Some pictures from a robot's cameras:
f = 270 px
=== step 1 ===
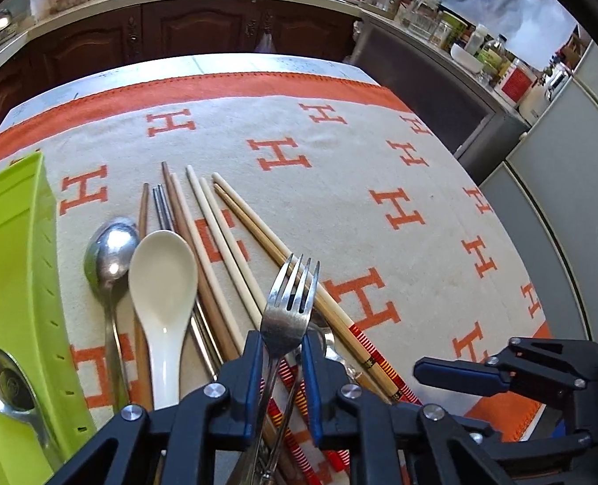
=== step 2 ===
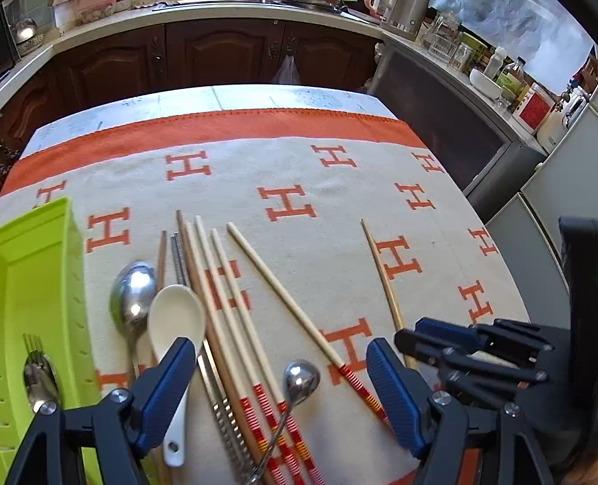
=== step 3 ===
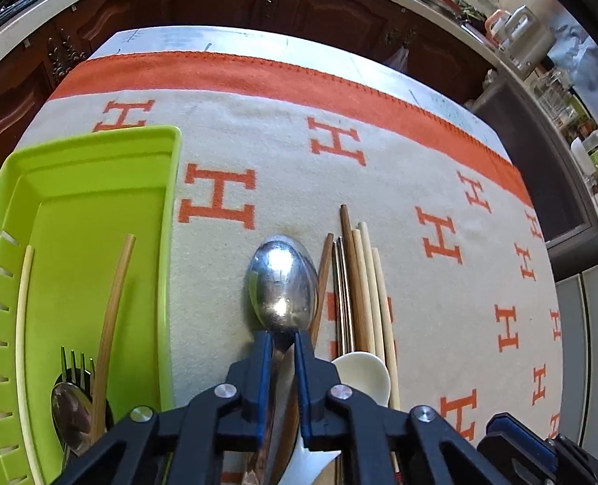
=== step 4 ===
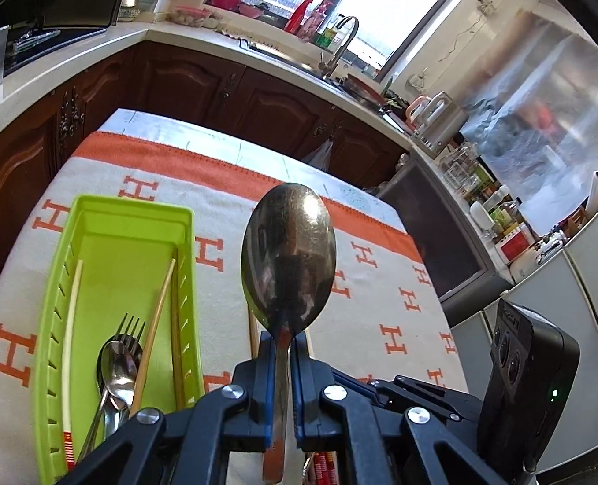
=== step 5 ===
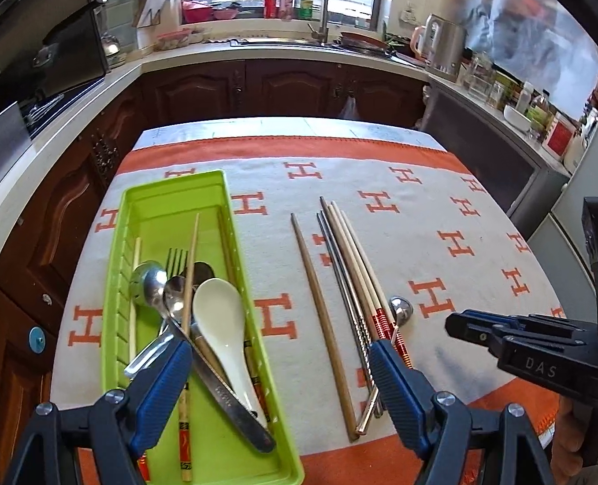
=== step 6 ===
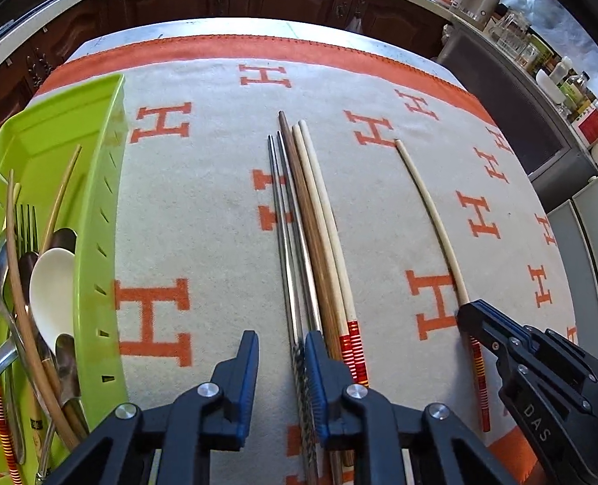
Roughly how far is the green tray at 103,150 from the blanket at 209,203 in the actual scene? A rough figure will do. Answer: The estimated distance from the blanket at 209,203 to the green tray at 103,150 is 70 millimeters.
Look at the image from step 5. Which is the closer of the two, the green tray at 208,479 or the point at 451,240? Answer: Of the green tray at 208,479 and the point at 451,240, the one in front from the camera's view is the green tray at 208,479.
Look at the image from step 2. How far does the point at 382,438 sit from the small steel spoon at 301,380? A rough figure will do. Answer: Between the small steel spoon at 301,380 and the point at 382,438, the distance is 84 millimeters.
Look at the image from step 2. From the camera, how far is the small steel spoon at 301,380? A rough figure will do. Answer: Along the camera's viewing axis, the small steel spoon at 301,380 is 171 millimeters out.
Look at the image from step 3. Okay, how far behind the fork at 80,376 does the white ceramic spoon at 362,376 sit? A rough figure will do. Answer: Depth-wise, the white ceramic spoon at 362,376 exceeds the fork at 80,376 by 43 millimeters.
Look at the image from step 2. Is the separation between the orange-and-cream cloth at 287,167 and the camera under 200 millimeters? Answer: no
